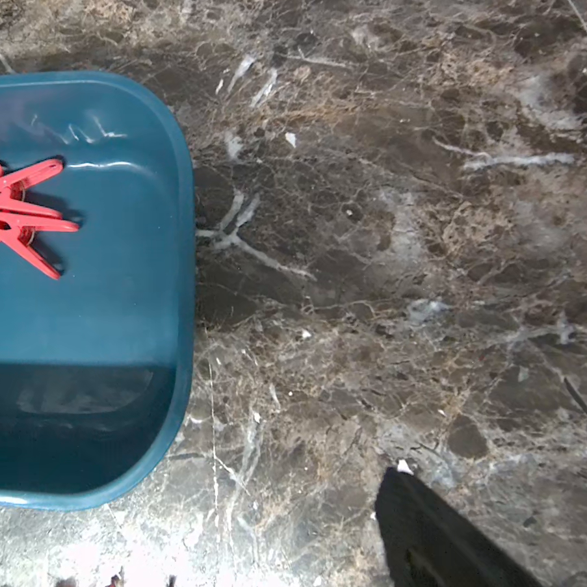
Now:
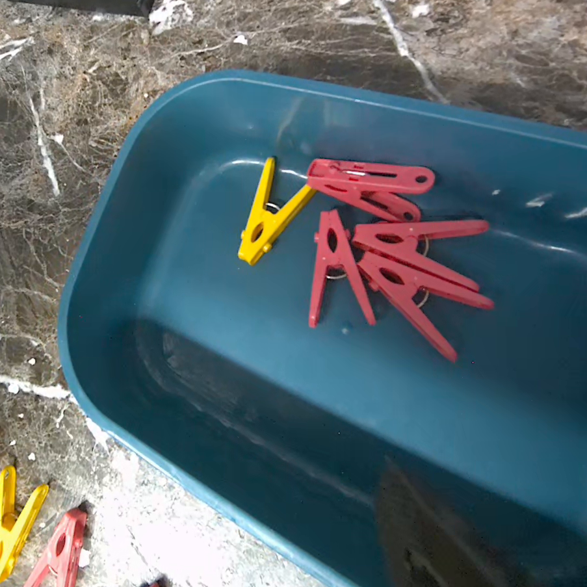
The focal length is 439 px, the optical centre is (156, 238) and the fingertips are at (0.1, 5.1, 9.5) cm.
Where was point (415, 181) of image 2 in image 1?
out of view
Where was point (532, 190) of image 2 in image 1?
[61, 125]
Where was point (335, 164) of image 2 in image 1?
out of view
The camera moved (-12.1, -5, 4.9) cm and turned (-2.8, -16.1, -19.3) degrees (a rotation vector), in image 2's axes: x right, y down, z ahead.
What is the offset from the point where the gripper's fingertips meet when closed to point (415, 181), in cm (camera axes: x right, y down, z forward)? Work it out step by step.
Match in image 1: out of view, so can't triangulate
Estimated depth ≈ 19.7 cm
Right of the camera ≈ 11.6 cm
Down from the camera ≈ -2.4 cm
Offset = (right, down, depth) - fingertips = (11.6, -2.4, 19.7) - (0.1, 5.1, 9.5) = (11.5, -7.5, 10.2) cm
Would closing now pinch that exact spot? no
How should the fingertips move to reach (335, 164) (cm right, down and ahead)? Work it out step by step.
Match in image 1: out of view, so can't triangulate
Estimated depth ≈ 22.3 cm
Right of the camera ≈ 9.1 cm
Down from the camera ≈ -3.5 cm
Offset = (right, down, depth) - fingertips = (9.1, -3.5, 22.3) - (0.1, 5.1, 9.5) = (9.0, -8.6, 12.8) cm
Would closing now pinch that exact spot? no
